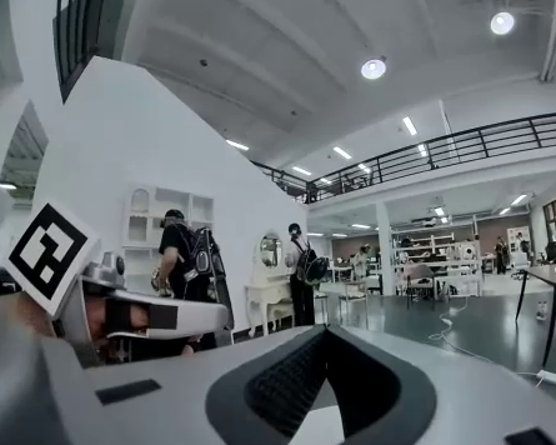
Range to the point at column 461, row 183?
=> about 291 cm
Distance, the point at column 369, row 196 to the point at column 301, row 139?
=> about 388 cm
What's the z-distance of the point at column 439, row 338 from the camera?
=> about 158 cm
Would you say the point at column 301, row 139 is behind the point at column 369, row 196, depth-wise, from the camera's view? (Y/N)
=> Y
Distance from the point at column 317, row 141 to the point at column 461, row 183?
=> about 512 cm
When you look at this photo, can you tell me which of the two, the point at column 401, row 106 or the point at column 317, row 141, is positioned farther away from the camera that took it?
=> the point at column 317, row 141
Tell me if the point at column 230, row 71 is nearer to the camera than 1000 cm. (Y/N)
=> Y
